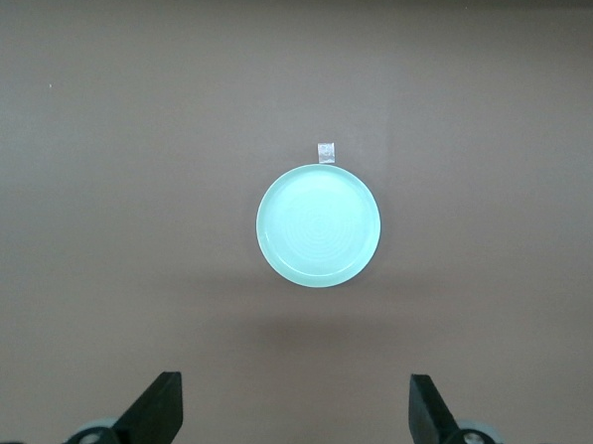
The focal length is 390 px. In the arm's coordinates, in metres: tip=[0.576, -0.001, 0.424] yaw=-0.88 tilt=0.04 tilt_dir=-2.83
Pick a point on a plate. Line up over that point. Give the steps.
Plate: at (319, 215)
Going straight down, the gripper lands at: (318, 242)
Error right in the image ~ 0.002 m
Error up in the image ~ 0.042 m
Image right, in the arm's axes = (cos(yaw), sin(yaw)) = (cos(-0.88), sin(-0.88)) = (0.637, -0.771)
Image up, in the arm's axes = (-sin(yaw), cos(yaw)) = (0.771, 0.637)
Move = error right * image right + error up * image up = 0.002 * (0.637, -0.771) + 0.042 * (0.771, 0.637) = (0.034, 0.025) m
Target = tip + move = (0.576, -0.001) + (0.034, 0.025) = (0.610, 0.024) m
Length of the move = sqrt(0.034**2 + 0.025**2) = 0.042 m
Lined up before moving (within 0.02 m)? 0.042 >= 0.02, so no
